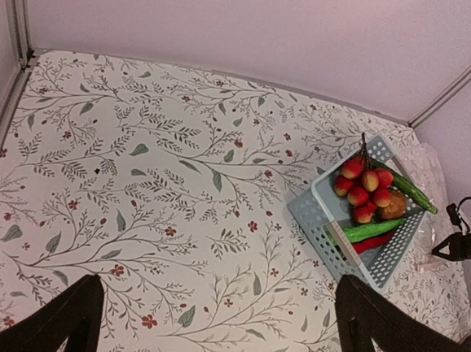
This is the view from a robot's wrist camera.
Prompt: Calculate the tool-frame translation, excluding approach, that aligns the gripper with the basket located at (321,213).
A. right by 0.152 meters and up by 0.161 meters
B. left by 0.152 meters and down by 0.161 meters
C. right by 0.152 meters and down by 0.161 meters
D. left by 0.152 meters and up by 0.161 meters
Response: C.

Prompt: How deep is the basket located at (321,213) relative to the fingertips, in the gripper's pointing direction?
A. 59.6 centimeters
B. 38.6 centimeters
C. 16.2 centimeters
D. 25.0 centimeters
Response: D.

